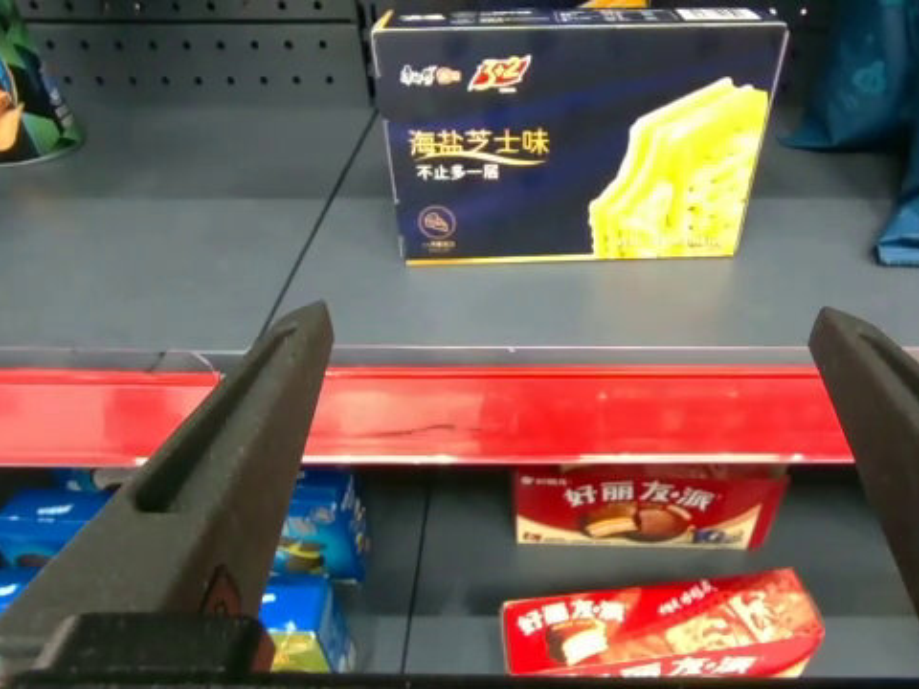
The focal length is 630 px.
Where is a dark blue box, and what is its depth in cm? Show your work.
Position in the image: (581, 140)
Edge pixels: (388, 139), (765, 129)
Apparent span = √((765 - 388)² + (139 - 129)²) = 377 px
Physical span ≈ 17.5 cm
Distance from the camera = focal length × physical span / apparent span = 630 × 17.5 / 377 = 29.2 cm
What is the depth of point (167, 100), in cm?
47.8
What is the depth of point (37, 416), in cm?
25.4
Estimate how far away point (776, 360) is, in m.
0.262
